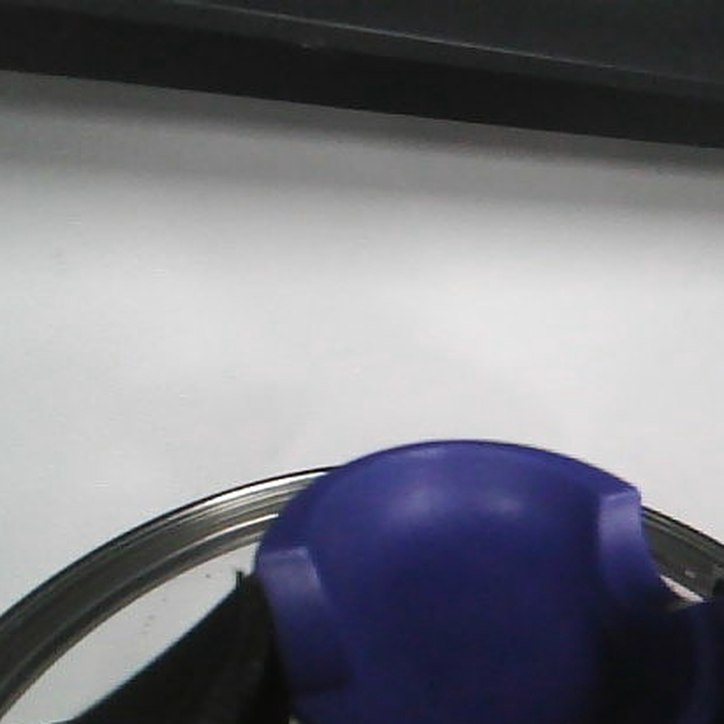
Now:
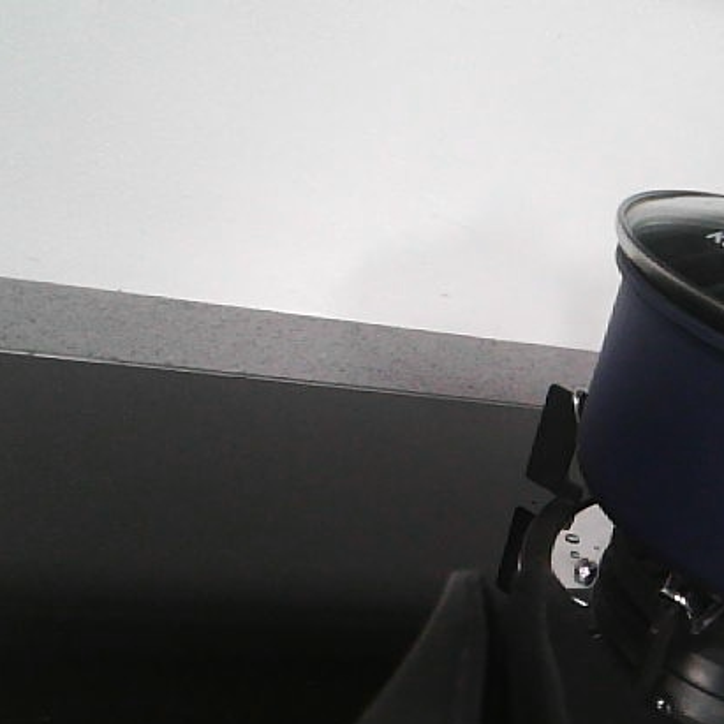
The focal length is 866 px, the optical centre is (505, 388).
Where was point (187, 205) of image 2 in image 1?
out of view
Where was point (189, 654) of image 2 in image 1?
out of view
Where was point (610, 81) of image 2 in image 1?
[432, 386]
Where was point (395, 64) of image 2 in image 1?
[118, 427]
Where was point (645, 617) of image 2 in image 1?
out of view
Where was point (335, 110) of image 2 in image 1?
[33, 498]
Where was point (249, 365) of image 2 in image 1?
out of view
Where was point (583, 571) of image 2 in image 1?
out of view
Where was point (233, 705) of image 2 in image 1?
out of view
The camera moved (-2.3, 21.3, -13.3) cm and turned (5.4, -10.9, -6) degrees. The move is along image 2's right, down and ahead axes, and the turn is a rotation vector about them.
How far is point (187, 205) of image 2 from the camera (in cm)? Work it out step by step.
Match in image 1: out of view, so can't triangulate
Depth ≈ 49.4 cm
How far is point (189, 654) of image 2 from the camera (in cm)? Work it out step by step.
Match in image 1: out of view, so can't triangulate
Depth ≈ 28.9 cm
